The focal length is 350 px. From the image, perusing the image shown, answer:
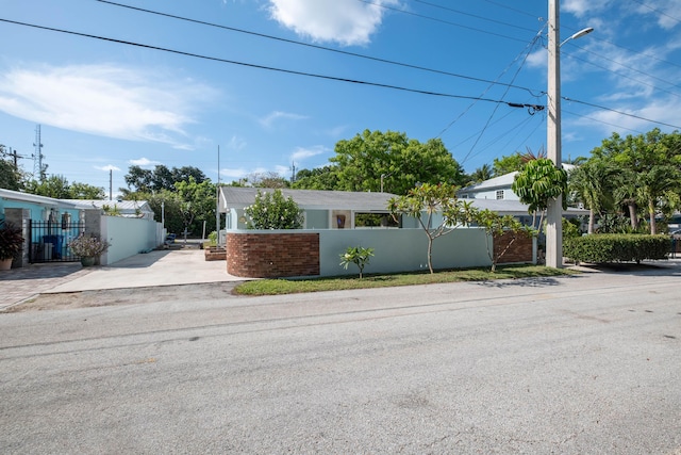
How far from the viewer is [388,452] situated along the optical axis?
8.36 ft

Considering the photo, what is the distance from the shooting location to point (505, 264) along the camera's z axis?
1466 cm

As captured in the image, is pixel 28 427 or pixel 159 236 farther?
pixel 159 236

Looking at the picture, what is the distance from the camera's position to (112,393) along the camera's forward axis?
11.4 ft

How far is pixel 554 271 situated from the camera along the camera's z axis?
43.2 ft

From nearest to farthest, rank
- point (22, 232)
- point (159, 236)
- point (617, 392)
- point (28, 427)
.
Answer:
point (28, 427)
point (617, 392)
point (22, 232)
point (159, 236)

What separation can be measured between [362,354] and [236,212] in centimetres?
1321

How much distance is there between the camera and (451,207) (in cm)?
1156

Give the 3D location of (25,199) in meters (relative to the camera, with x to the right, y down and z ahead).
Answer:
(-12.64, -1.11, 14.16)

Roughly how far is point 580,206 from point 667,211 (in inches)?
339

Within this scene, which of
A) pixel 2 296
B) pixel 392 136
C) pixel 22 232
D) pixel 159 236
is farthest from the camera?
pixel 392 136

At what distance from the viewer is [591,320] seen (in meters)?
6.27

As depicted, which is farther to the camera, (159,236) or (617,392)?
(159,236)

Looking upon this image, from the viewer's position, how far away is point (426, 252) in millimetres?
13375

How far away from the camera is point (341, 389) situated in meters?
3.56

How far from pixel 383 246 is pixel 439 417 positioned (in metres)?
9.62

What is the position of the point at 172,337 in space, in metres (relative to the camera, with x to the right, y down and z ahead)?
(-2.51, 1.64, 5.28)

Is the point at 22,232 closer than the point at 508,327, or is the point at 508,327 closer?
the point at 508,327

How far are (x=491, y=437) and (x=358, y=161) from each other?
32.1 m

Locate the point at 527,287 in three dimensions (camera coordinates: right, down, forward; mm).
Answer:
(5299, 1691, 10023)

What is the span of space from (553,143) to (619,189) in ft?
26.5

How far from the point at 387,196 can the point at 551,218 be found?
33.1 feet

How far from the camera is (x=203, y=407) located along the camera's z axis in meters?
3.21
